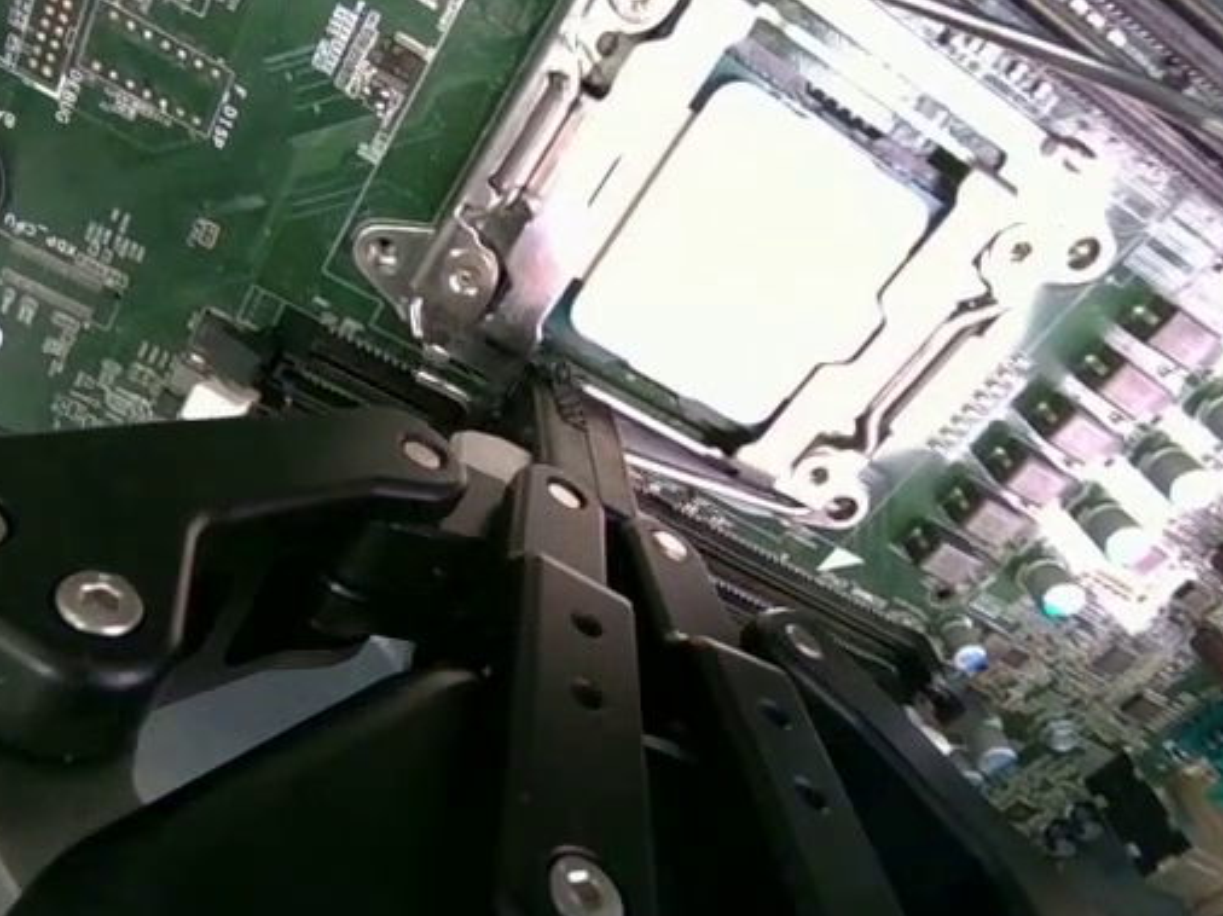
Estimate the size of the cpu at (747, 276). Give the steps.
Physical size ≈ 4.4 cm
Edge pixels: (674, 388), (840, 136)
Apparent size = sqrt((840 - 674)^2 + (388 - 136)^2) = 302 px
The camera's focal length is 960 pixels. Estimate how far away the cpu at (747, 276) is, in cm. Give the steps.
Depth = focal length * physical size / apparent size = 960 * 4.4 / 302 = 14.0 cm
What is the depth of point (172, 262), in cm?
15.3
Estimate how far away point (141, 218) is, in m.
0.149
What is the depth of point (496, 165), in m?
0.139
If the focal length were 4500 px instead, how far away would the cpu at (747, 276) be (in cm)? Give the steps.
Depth = focal length * physical size / apparent size = 4500 * 4.4 / 302 = 65.6 cm
